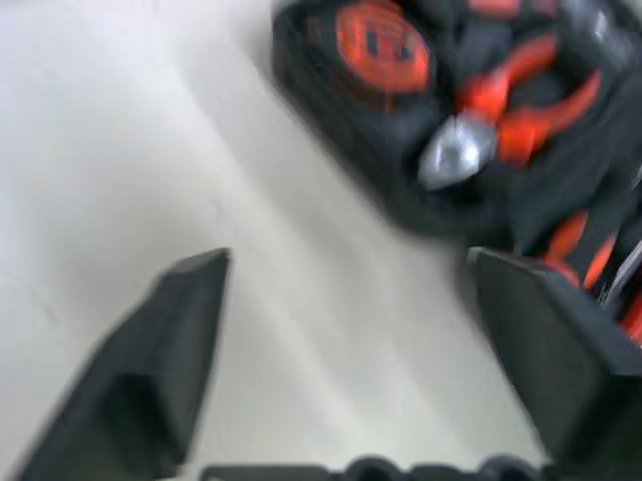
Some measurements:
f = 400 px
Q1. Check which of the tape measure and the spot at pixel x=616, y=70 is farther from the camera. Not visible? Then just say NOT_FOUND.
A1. spot at pixel x=616, y=70

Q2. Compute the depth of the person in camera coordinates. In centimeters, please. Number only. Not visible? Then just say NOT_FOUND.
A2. NOT_FOUND

